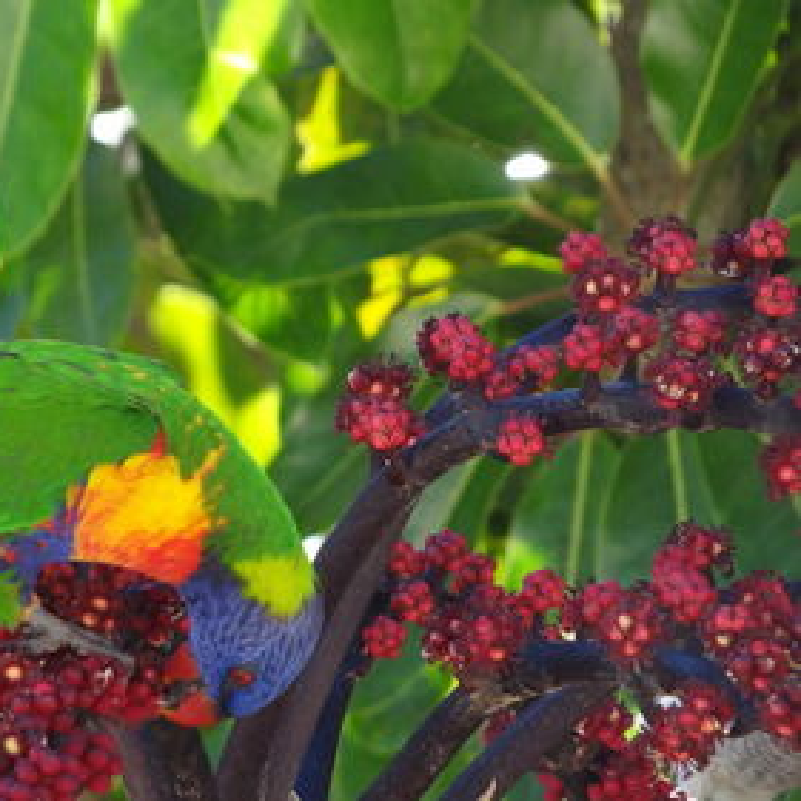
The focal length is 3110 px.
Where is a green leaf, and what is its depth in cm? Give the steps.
Location: (340, 212)
Endpoints: (175, 240), (517, 186)
Apparent span = √((517 - 175)² + (240 - 186)²) = 346 px
True span ≈ 13.5 cm
Distance = focal length · true span / apparent span = 3110 · 13.5 / 346 = 121.3 cm
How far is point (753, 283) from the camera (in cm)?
67.7
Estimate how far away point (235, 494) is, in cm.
73.9
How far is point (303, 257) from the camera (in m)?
1.207
